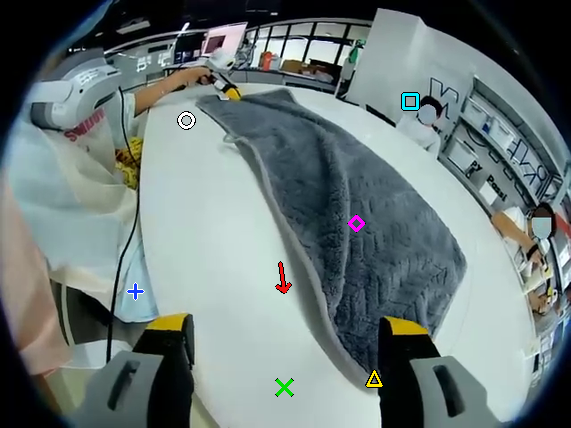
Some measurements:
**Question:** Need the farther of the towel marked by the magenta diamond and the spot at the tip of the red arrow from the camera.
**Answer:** towel marked by the magenta diamond

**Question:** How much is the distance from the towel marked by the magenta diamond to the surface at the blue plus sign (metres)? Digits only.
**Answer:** 0.450

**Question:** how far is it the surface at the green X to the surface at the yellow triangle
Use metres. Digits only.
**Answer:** 0.078

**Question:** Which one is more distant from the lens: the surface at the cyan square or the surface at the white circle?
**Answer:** surface at the cyan square

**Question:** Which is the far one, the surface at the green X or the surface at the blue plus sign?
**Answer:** surface at the blue plus sign

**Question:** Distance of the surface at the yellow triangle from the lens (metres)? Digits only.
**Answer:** 0.109

